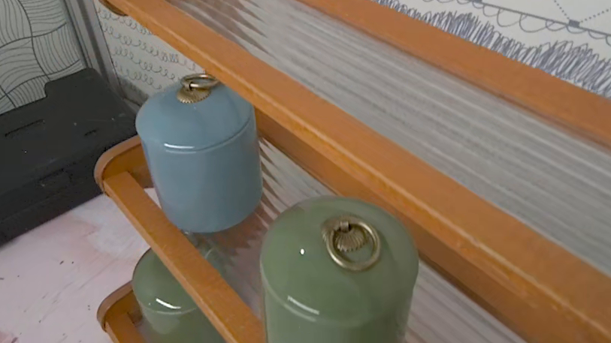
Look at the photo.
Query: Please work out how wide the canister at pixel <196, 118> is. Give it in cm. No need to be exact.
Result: Approximately 7 centimeters
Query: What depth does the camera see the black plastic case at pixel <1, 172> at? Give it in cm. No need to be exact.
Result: Approximately 54 centimeters
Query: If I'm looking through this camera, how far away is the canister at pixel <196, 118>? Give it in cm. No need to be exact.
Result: Approximately 31 centimeters
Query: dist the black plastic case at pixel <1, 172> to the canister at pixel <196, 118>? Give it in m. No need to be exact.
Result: Approximately 0.36 meters
